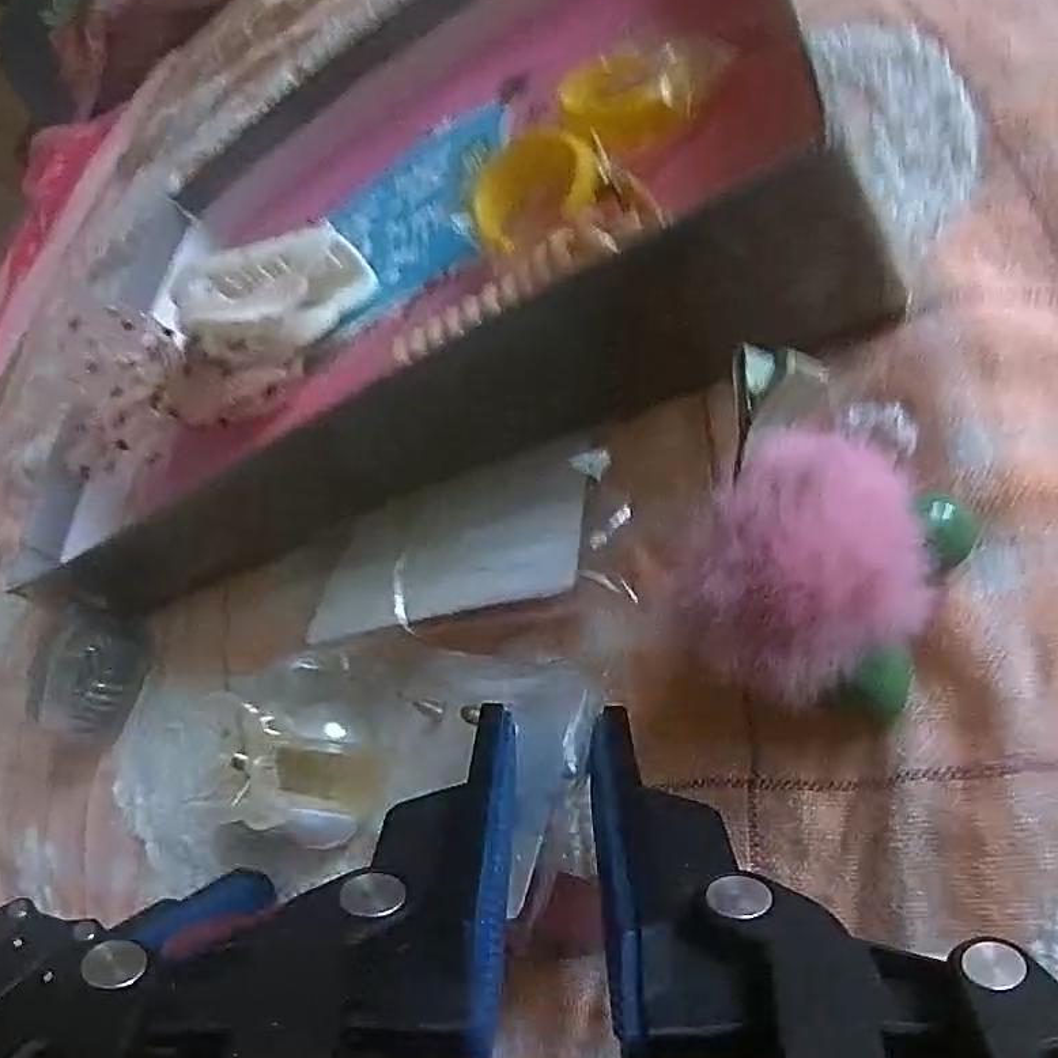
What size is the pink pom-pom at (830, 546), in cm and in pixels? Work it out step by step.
True size ≈ 3.8 cm
Endpoints: (740, 682), (887, 462)
Size in pixels = √((887 - 740)² + (682 - 462)²) = 265 px
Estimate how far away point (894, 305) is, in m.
0.14
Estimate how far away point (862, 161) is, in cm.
16.0
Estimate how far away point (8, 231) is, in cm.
233.3
